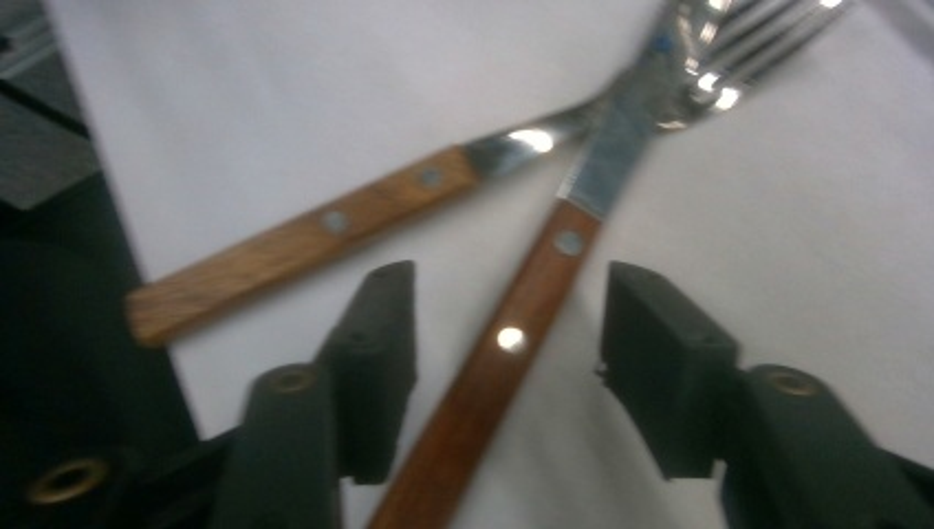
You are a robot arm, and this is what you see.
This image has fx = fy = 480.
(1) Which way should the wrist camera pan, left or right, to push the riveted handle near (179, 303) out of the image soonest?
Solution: right
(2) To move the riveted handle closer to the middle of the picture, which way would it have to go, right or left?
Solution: right
